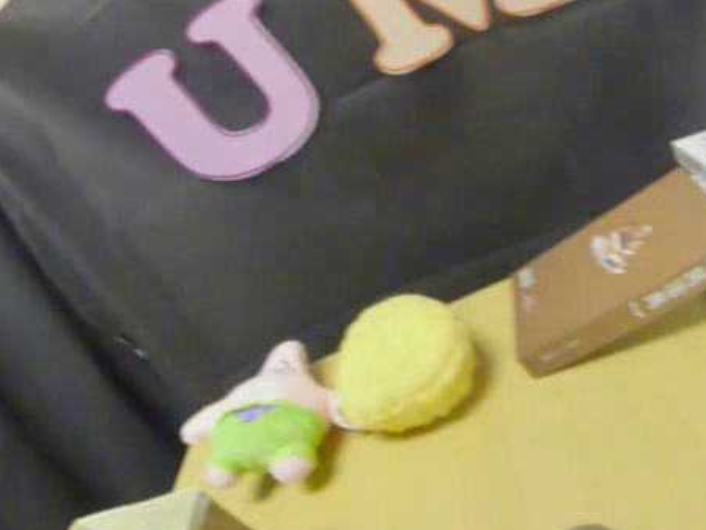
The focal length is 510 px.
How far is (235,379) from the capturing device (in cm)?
95.9

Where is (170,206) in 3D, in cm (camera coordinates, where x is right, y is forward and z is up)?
(-31.2, 85.5, 12.5)

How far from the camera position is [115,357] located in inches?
36.62

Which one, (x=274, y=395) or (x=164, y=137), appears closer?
(x=274, y=395)

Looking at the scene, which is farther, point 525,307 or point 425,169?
point 425,169

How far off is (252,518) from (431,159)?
62.6 cm

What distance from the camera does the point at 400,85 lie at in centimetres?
72.8

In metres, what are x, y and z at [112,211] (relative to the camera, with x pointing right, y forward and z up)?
(-0.430, 0.864, 0.126)

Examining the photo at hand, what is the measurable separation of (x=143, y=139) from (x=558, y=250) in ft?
2.234

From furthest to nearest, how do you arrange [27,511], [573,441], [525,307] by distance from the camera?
1. [27,511]
2. [525,307]
3. [573,441]

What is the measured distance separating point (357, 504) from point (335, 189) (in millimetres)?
544

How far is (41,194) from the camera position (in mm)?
840

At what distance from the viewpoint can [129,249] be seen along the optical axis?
34.90 inches

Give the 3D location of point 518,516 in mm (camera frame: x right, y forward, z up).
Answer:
(139, 357, -228)

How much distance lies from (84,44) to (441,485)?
2.970ft

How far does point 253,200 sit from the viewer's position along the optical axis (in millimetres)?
840

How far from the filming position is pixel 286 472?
50.0 centimetres

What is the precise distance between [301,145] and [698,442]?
2.277 ft

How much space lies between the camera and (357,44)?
694 millimetres

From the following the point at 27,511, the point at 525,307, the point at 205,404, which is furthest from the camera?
the point at 205,404

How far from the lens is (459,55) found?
2.256 feet

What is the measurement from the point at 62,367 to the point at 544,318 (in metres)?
0.813
